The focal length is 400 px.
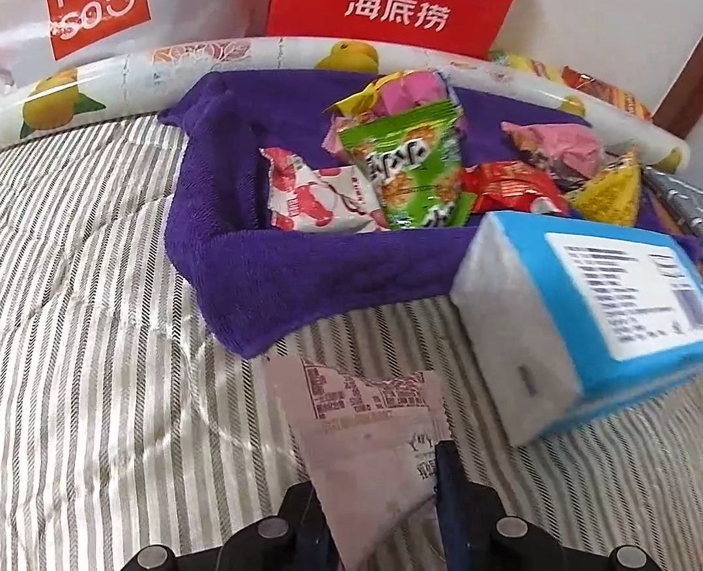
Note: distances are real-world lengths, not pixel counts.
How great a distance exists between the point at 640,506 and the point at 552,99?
1.250 ft

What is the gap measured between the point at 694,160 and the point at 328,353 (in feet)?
2.555

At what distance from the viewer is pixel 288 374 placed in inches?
3.34

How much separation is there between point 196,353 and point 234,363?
0.70 inches

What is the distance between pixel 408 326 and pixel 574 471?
0.343 ft

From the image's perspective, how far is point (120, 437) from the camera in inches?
5.10

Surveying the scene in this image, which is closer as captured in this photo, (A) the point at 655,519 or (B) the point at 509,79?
(A) the point at 655,519

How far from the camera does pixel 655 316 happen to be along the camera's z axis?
0.140m

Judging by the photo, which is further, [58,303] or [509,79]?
[509,79]

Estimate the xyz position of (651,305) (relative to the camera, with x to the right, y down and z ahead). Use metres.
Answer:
(0.135, 0.004, 0.144)

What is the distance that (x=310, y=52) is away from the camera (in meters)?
0.282

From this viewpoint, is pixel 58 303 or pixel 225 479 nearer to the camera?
pixel 225 479

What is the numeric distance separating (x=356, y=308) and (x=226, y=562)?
136 millimetres

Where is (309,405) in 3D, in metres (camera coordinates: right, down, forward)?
(-0.009, 0.026, 0.085)

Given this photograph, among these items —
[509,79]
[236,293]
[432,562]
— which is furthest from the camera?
[509,79]

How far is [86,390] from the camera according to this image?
0.139m

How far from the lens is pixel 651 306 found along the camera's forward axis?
5.64 inches

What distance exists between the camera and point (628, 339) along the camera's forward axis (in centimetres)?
12.7

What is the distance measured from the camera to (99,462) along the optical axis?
0.397 feet

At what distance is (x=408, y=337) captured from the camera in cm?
18.2

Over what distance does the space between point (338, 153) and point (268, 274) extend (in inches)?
4.21

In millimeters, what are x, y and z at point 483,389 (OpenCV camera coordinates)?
(59, 46, 170)

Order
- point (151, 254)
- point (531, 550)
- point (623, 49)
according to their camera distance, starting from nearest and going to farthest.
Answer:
point (531, 550) < point (151, 254) < point (623, 49)
